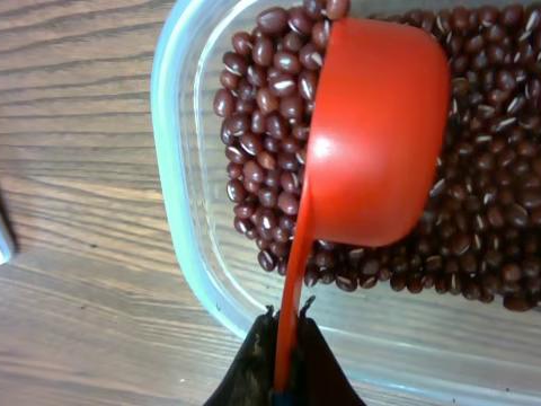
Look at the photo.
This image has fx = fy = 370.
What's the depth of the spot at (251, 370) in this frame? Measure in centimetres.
6.5 centimetres.
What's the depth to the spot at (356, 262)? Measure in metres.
0.127 metres.
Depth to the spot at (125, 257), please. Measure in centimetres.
22.9 centimetres.
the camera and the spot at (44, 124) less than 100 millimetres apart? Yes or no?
No.
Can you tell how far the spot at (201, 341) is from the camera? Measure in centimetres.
23.6 centimetres.
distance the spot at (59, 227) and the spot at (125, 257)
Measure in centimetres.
4.9 centimetres.
